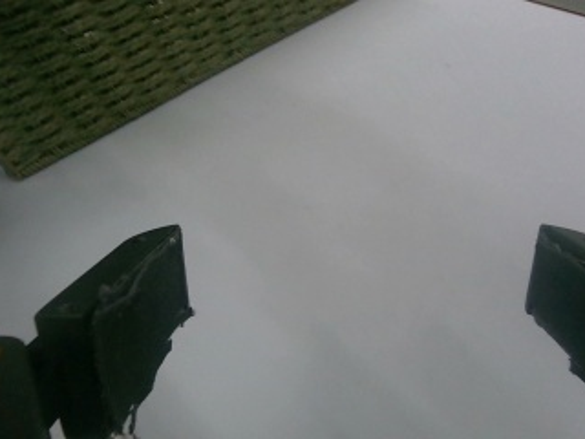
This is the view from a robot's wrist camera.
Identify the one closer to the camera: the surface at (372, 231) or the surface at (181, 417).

The surface at (181, 417)

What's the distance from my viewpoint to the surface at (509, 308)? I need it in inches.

Approximately 7.1 inches

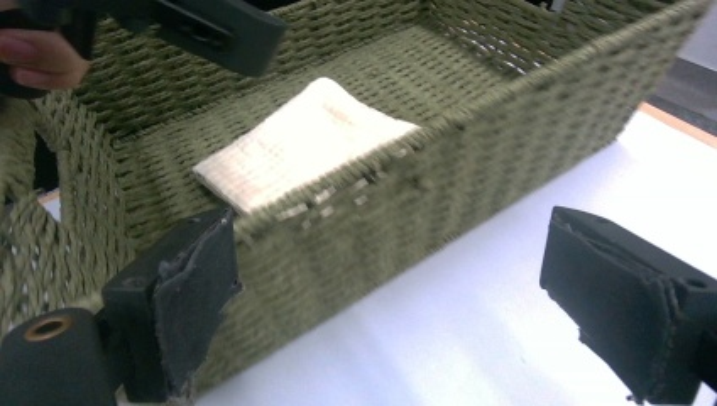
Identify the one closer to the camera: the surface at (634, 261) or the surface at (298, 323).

The surface at (634, 261)

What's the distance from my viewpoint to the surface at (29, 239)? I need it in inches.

Approximately 6.1 inches

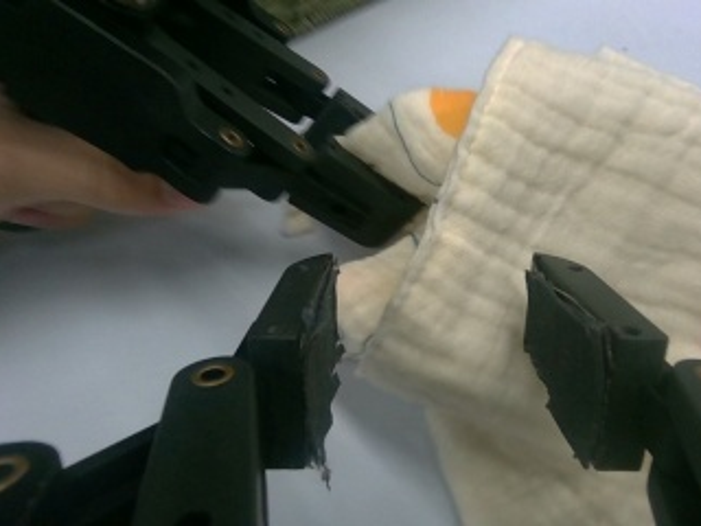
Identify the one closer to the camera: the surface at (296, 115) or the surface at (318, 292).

The surface at (318, 292)

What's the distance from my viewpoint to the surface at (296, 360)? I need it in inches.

Approximately 2.9 inches

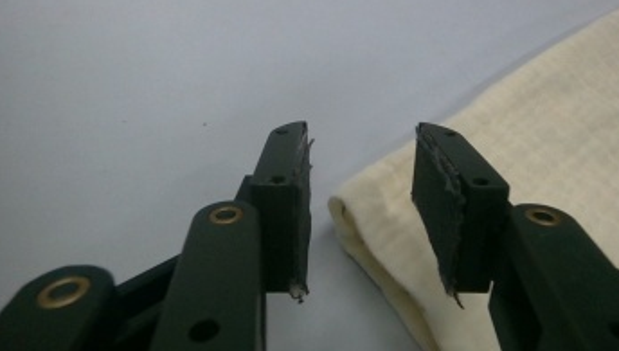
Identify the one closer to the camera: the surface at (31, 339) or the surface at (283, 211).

The surface at (31, 339)

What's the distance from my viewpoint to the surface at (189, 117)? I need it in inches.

Approximately 5.8 inches

